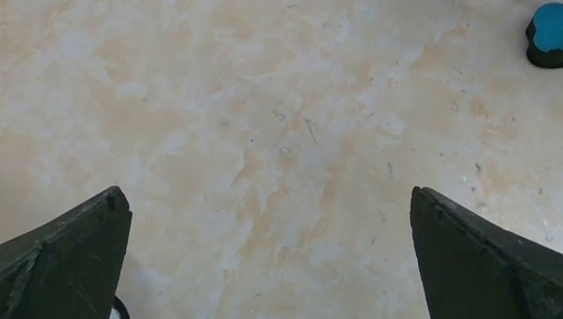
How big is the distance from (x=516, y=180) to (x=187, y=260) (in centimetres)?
20.8

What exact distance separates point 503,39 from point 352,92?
11.0cm

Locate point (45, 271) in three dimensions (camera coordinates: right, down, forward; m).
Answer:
(-0.047, 0.022, 0.094)

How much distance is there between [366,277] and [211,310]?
0.094 meters

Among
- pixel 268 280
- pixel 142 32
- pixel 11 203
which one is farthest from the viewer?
pixel 142 32

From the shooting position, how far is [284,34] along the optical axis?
1.151ft

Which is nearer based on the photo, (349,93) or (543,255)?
(543,255)

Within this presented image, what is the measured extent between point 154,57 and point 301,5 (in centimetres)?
11.7

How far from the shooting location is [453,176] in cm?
30.2

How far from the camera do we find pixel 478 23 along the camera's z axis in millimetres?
337

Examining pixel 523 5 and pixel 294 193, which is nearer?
pixel 294 193

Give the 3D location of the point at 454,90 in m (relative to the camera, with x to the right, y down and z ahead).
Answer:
(0.115, -0.046, 0.321)

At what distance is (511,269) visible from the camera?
0.088 meters

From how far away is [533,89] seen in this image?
31.6 cm

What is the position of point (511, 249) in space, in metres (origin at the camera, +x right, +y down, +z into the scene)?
(0.045, 0.018, 0.096)

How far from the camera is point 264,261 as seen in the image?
29.7 centimetres

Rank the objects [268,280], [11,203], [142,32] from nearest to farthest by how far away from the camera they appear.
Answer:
[268,280] < [11,203] < [142,32]

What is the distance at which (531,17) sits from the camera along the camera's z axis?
334mm

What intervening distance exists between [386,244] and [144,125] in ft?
0.596

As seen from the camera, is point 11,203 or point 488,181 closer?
point 488,181

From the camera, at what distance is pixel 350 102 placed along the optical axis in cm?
32.6

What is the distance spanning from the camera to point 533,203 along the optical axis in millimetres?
292

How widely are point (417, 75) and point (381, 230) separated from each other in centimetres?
11.0
